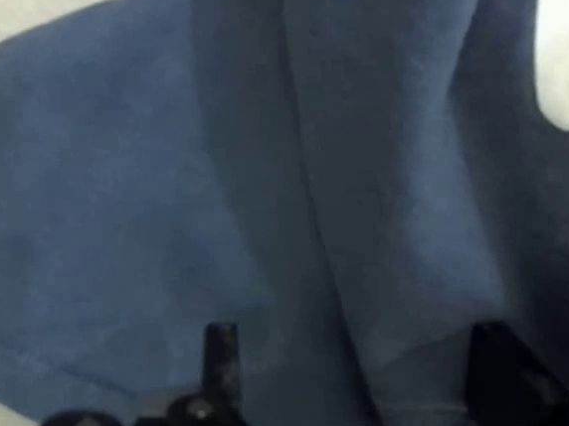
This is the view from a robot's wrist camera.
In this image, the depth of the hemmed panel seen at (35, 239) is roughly 18.0cm.
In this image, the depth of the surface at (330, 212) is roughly 17.0cm.
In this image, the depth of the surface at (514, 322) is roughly 16.3cm.
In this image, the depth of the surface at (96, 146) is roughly 18.0cm.
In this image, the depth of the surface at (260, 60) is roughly 18.4cm.
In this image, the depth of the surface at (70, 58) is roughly 17.7cm.
